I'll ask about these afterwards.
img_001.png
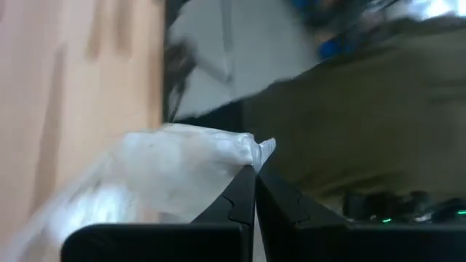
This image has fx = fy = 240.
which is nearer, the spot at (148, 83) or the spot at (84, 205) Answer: The spot at (84, 205)
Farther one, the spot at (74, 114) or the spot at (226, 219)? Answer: The spot at (74, 114)
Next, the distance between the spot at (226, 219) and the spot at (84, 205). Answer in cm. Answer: 24.2 centimetres
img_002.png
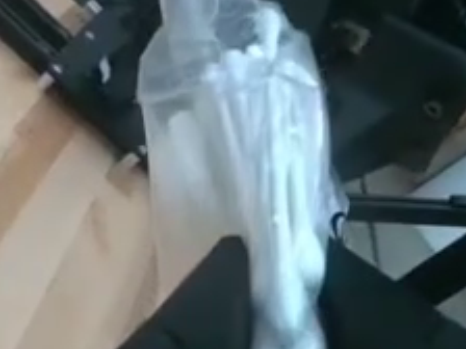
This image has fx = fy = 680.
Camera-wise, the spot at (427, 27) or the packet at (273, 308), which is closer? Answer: The packet at (273, 308)
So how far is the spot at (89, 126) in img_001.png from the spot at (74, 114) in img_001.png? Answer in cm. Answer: 2.1 centimetres
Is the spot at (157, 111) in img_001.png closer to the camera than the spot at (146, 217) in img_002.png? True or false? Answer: True
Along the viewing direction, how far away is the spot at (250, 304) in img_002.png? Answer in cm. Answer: 8.3 centimetres
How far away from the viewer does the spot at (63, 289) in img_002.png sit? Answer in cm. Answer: 47.1 centimetres
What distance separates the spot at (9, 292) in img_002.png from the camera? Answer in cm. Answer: 43.2 centimetres
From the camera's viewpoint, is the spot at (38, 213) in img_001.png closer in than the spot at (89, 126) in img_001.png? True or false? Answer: True
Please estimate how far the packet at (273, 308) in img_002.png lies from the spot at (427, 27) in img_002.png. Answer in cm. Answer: 13.6 centimetres
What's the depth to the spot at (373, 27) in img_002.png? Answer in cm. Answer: 19.2 centimetres
